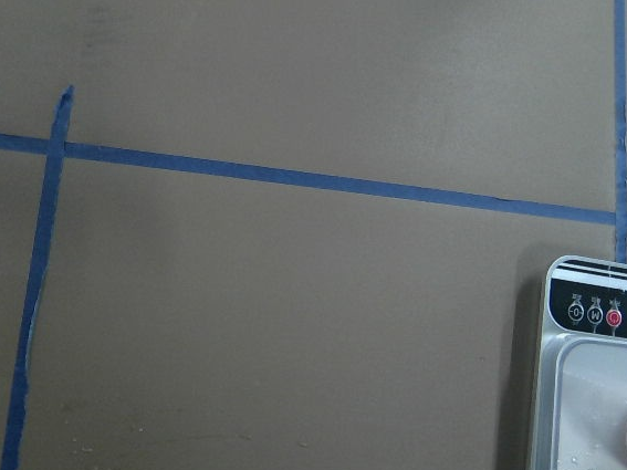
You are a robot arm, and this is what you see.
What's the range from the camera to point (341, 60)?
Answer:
I'd say 0.367 m.
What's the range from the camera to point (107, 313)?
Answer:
I'd say 0.321 m.
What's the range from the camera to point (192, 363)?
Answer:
I'd say 0.325 m.
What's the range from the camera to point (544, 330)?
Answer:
I'd say 0.346 m.
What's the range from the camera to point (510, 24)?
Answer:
I'd say 0.393 m.
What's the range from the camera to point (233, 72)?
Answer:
I'd say 0.353 m.
